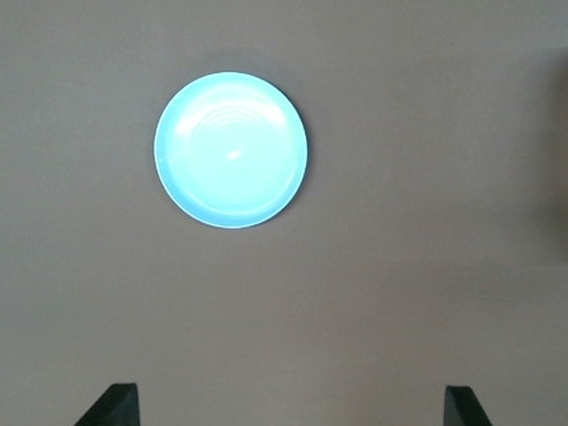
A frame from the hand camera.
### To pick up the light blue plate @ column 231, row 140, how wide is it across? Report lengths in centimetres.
18.4 centimetres

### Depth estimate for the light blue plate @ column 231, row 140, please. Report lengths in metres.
0.627 metres

